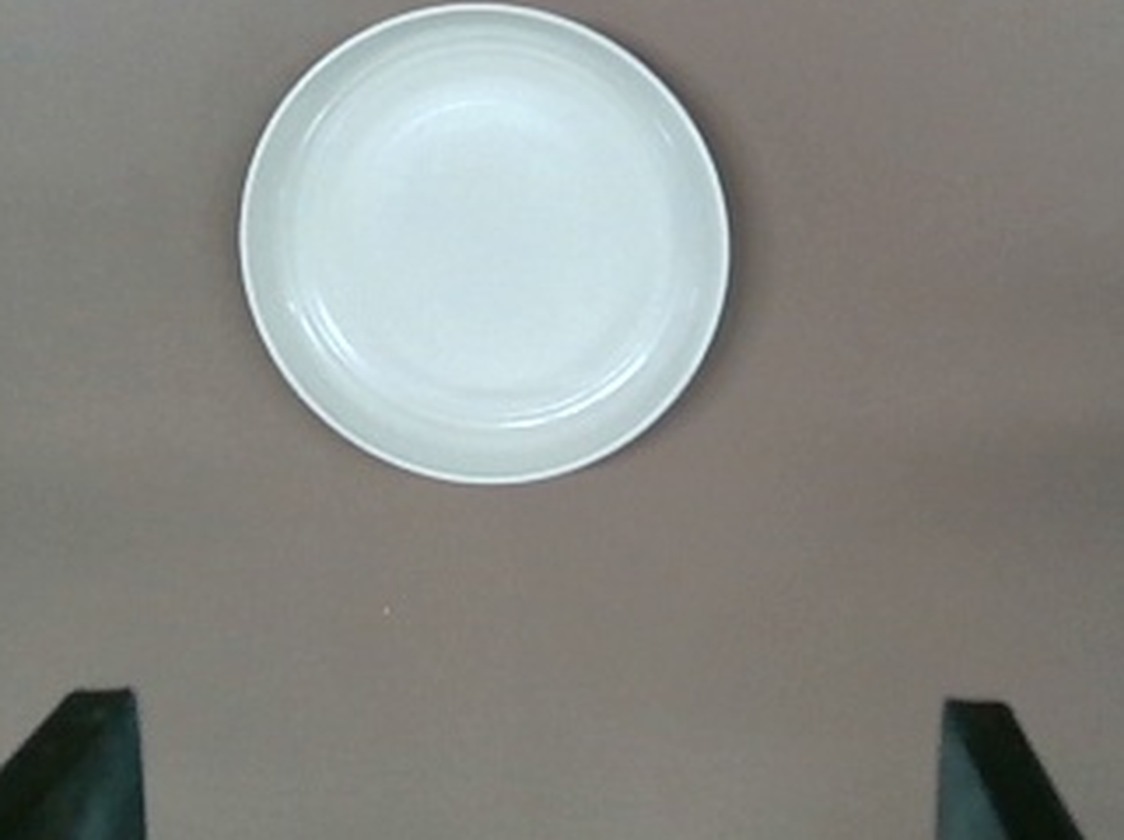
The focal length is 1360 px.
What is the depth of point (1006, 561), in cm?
58.9
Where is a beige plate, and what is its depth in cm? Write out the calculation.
Pixel: (484, 246)
Edges: (239, 245), (730, 245)
Span in the image = 730 − 239 = 491 px
Actual span ≈ 20.1 cm
Distance from the camera = focal length × actual span / span in the image = 1360 × 20.1 / 491 = 55.7 cm
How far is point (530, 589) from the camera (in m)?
0.60
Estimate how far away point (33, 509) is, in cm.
60.5
